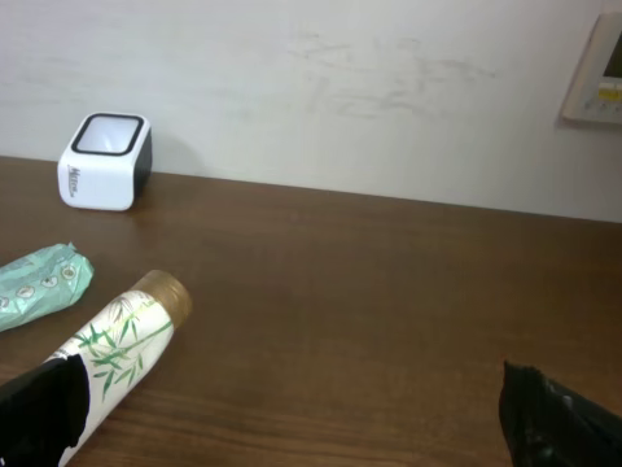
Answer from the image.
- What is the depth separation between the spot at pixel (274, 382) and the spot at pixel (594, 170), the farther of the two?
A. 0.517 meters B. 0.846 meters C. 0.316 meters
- C
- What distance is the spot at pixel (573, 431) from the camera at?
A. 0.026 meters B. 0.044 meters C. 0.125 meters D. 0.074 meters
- D
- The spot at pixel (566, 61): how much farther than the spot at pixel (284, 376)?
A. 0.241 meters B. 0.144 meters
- A
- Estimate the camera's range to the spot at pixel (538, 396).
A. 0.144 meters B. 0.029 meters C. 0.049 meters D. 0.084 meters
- D
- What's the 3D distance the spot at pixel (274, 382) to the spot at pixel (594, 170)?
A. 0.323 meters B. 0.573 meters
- B
